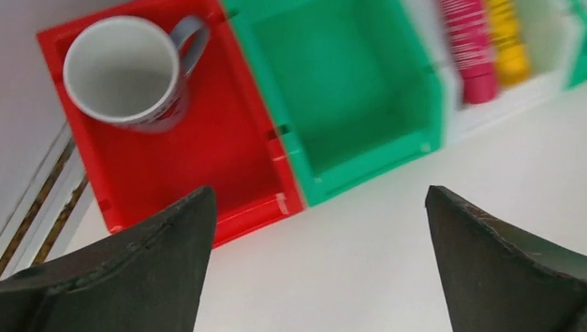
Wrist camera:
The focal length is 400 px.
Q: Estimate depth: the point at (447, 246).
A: ~12.0 centimetres.
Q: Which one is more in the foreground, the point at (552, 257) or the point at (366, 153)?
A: The point at (552, 257).
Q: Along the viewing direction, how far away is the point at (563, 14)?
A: ~28.2 centimetres.
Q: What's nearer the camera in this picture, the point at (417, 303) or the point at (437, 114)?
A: The point at (437, 114).
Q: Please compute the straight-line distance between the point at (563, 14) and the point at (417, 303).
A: ~25.7 centimetres.
